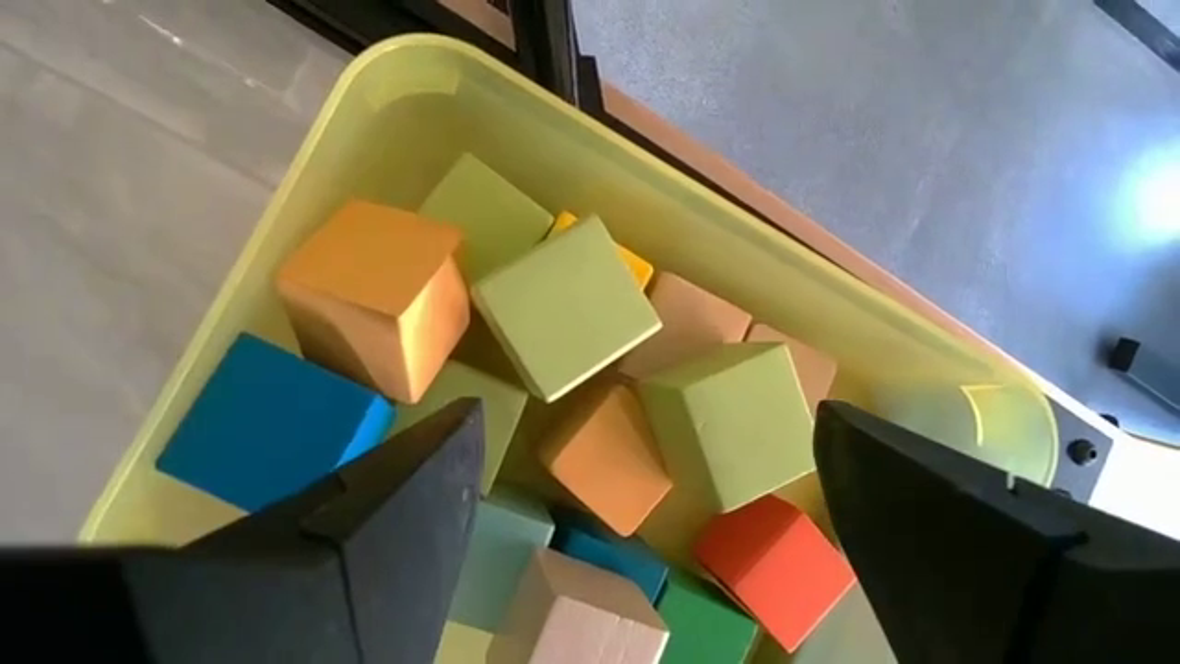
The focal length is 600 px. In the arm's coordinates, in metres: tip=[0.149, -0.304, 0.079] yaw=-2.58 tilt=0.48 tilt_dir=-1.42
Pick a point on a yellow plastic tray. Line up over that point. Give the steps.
Yellow plastic tray: at (867, 332)
Spot straight below the gripper: (593, 420)
Gap right in the picture ≈ 0.069 m
Gap up in the picture ≈ 0.023 m
Picture right, in the arm's axes = (cos(yaw), sin(yaw)) = (cos(-2.58), sin(-2.58)) = (-0.846, -0.533)
Picture up, in the arm's axes = (-sin(yaw), cos(yaw)) = (0.533, -0.846)
Move = gap right × picture right + gap up × picture up = 0.069 × (-0.846, -0.533) + 0.023 × (0.533, -0.846) = (-0.046, -0.056) m
Target = tip + move = (0.149, -0.304) + (-0.046, -0.056) = (0.103, -0.360) m
Distance to move = √((-0.046)² + (-0.056)²) = 0.072 m
Already lined up (within 0.02 m)? 0.072 ≥ 0.02, so no
